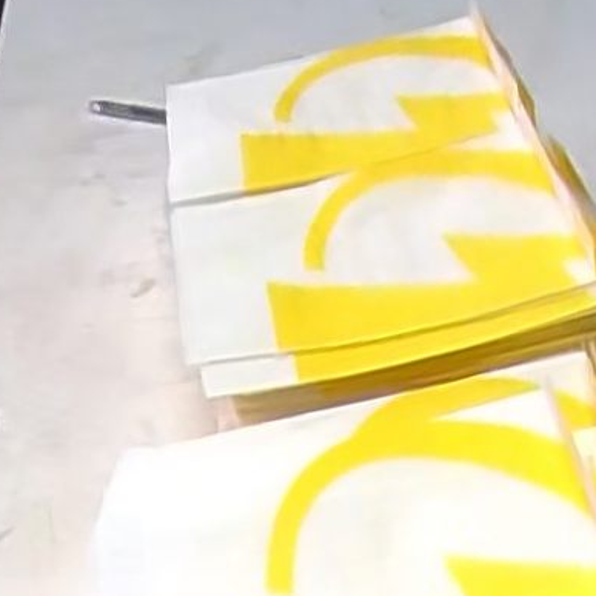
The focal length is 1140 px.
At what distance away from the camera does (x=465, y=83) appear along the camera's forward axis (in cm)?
59.6

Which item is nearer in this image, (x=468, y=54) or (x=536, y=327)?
(x=536, y=327)

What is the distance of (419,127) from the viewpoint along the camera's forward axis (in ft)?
1.875

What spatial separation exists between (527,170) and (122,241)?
0.268 m

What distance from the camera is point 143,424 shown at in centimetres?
53.8

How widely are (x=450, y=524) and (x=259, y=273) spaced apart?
15.9 cm

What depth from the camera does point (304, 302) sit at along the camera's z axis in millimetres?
495

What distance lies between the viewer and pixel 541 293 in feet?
1.549

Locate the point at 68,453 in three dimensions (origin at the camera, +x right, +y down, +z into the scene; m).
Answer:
(-0.106, 0.072, 0.531)

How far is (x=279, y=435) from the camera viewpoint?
0.458m

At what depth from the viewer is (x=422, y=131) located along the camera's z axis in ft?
1.871

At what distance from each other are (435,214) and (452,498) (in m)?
0.161

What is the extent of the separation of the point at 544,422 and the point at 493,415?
0.020m

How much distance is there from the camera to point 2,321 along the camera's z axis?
0.621 metres

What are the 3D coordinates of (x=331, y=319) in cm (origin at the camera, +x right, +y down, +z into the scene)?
(1.4, 0.9, 48.2)

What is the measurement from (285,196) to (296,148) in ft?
0.137

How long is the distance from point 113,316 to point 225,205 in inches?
4.07

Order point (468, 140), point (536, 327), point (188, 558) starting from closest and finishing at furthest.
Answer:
point (188, 558)
point (536, 327)
point (468, 140)

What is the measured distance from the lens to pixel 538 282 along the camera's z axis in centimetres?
47.4

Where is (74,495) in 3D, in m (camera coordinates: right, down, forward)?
(-0.099, 0.088, 0.508)

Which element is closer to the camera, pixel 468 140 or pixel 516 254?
pixel 516 254

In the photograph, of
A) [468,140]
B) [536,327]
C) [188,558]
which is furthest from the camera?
[468,140]

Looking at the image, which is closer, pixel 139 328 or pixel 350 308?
pixel 350 308
